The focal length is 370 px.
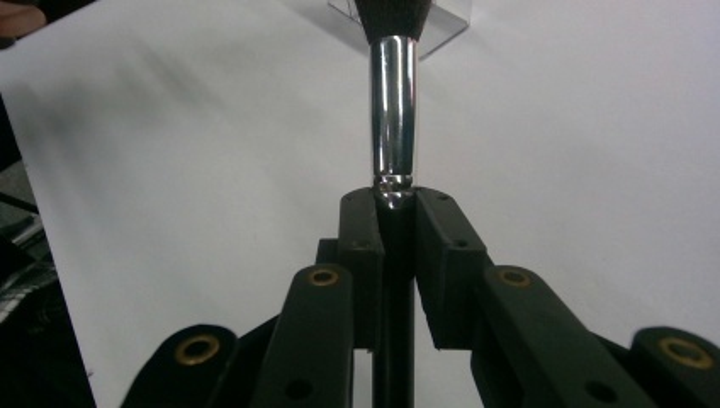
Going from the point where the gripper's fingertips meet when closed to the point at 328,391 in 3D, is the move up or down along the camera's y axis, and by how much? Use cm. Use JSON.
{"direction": "down", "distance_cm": 1.6}

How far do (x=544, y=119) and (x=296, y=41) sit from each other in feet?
0.70

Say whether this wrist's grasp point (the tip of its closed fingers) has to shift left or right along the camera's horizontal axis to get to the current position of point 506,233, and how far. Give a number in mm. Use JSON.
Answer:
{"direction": "right", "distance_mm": 72}

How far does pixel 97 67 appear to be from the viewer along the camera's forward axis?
0.36 metres

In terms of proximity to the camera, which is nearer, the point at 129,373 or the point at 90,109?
the point at 129,373

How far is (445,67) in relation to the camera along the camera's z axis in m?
0.27

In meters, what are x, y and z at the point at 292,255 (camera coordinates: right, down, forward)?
(-0.039, 0.031, 0.219)

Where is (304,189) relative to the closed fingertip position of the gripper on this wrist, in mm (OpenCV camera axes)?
(-44, -16, 128)

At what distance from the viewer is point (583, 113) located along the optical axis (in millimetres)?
233

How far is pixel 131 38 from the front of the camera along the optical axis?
1.228 ft

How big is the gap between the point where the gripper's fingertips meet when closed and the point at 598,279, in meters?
0.13

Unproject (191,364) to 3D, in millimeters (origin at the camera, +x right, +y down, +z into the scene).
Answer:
(-24, 23, 53)

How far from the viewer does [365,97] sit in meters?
0.27

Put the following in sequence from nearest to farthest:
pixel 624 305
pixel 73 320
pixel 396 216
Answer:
pixel 396 216 → pixel 624 305 → pixel 73 320

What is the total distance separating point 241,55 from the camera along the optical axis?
0.33 meters

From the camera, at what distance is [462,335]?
0.07m

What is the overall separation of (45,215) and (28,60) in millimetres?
224

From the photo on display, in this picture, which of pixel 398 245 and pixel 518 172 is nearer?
pixel 398 245

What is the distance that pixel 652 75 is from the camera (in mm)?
237

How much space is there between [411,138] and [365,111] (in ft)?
0.61

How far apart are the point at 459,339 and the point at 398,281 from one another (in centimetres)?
2.0

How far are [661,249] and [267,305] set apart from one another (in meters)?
0.21

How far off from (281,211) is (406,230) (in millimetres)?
159

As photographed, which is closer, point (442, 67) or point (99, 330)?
point (99, 330)

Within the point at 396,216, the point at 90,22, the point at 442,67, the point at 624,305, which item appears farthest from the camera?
the point at 90,22

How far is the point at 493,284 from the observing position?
0.224 feet

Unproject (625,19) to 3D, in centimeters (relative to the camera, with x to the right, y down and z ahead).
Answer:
(19.4, -13.4, 26.6)
